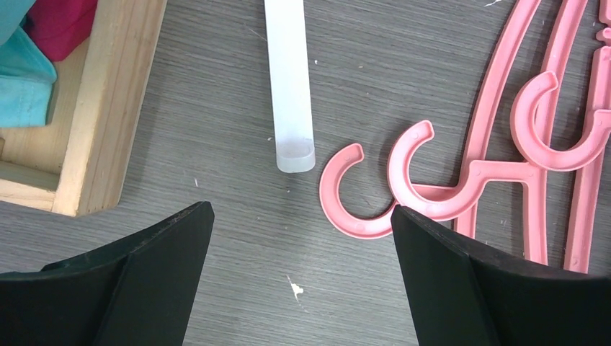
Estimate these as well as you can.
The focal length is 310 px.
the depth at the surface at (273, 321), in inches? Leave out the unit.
10.2
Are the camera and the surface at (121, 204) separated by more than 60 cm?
No
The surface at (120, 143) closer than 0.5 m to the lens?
Yes
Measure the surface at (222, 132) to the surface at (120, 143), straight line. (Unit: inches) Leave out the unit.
2.9
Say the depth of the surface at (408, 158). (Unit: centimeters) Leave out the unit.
23.0
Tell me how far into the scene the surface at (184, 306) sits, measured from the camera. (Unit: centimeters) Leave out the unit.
11.7
